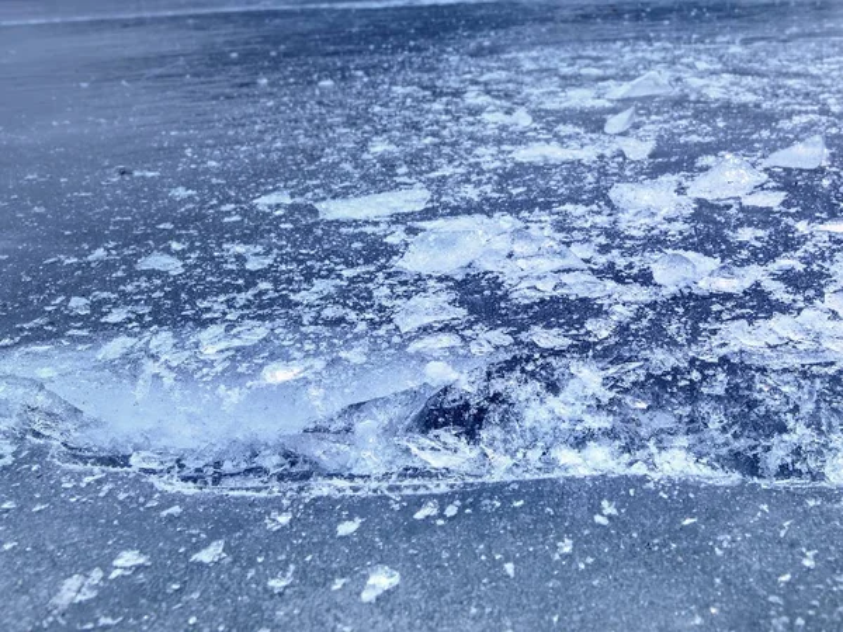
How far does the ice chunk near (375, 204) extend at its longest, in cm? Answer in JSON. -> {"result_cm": 20.0}
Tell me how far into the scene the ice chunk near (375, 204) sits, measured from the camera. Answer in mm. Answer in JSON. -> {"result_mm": 1576}
